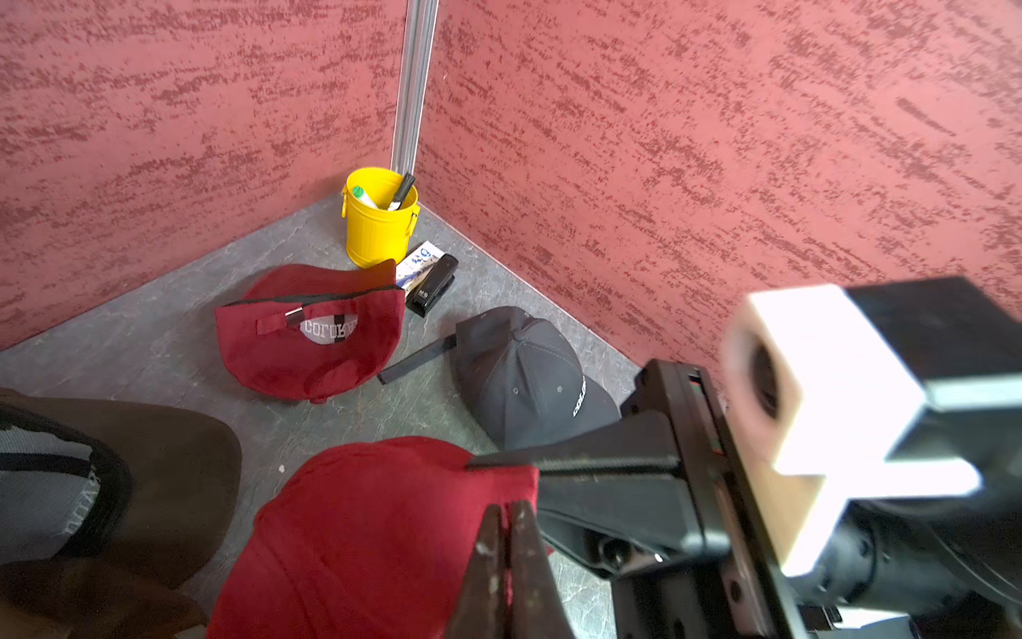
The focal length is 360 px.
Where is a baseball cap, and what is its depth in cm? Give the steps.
Pixel: (530, 395)
Edge pixels: (482, 426), (543, 319)
Span in the image = √((543 - 482)² + (426 - 319)²) = 123 px
Actual span ≈ 14.9 cm
Distance = focal length × actual span / span in the image = 360 × 14.9 / 123 = 43.6 cm
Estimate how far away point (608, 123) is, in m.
0.522
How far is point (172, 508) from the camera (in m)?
0.317
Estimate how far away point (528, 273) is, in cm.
74.0
